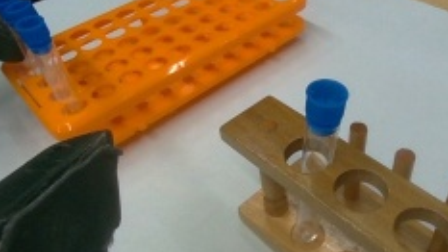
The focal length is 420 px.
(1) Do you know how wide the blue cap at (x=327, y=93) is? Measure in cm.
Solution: 1.5
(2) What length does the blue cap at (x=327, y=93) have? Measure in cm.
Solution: 2.1
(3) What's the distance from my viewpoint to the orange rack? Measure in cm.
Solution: 33.7
